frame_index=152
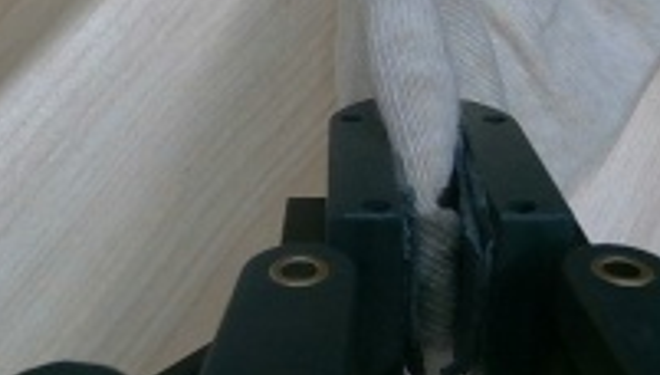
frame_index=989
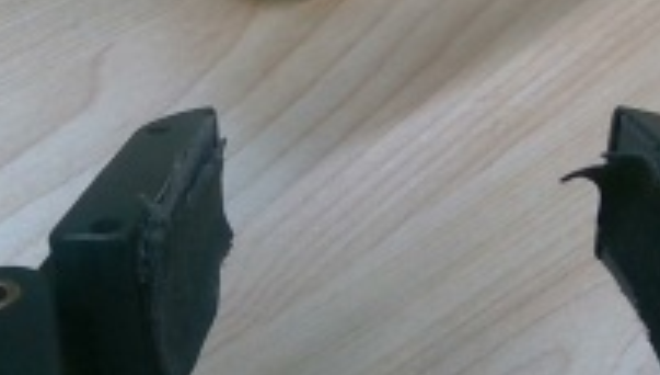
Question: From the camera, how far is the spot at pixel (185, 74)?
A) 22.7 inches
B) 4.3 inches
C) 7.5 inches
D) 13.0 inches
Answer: C

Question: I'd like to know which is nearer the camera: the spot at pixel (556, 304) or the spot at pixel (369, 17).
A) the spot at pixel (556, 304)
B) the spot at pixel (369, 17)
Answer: A

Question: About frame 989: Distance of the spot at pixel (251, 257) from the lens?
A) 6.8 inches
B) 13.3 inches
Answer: A

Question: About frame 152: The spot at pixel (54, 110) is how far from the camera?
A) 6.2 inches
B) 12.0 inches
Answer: A

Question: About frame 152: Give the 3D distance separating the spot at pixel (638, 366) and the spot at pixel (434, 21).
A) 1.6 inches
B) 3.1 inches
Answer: B

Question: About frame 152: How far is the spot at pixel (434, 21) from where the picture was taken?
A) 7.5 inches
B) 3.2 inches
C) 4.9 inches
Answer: C

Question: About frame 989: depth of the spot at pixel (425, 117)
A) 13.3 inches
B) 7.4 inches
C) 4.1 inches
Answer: B

